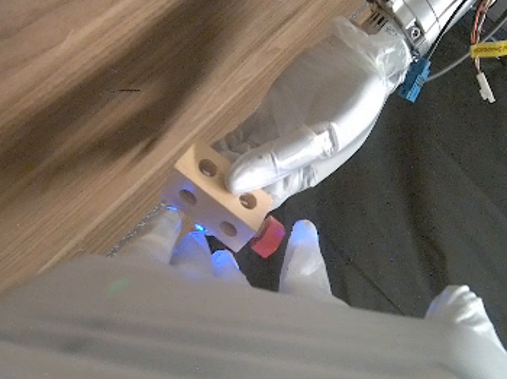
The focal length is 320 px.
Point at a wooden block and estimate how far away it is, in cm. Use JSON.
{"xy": [226, 211], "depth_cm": 21.2}
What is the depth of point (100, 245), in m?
0.388
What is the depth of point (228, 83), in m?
0.381
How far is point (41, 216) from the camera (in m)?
0.280
